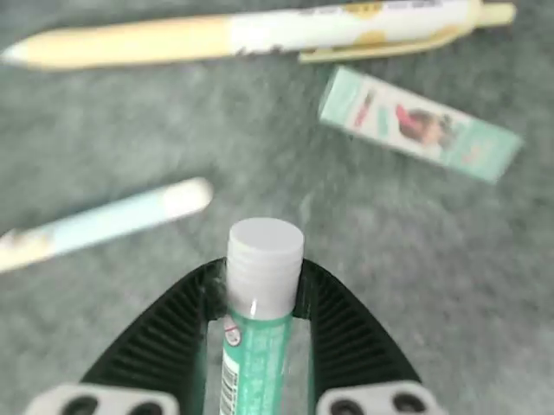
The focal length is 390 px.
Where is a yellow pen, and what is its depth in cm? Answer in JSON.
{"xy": [216, 35], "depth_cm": 11.1}
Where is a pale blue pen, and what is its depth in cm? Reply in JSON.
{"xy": [104, 223], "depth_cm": 14.0}
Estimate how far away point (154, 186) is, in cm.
14.3
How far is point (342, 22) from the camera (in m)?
0.109
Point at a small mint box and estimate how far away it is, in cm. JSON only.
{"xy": [420, 123], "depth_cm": 11.6}
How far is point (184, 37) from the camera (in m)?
0.112
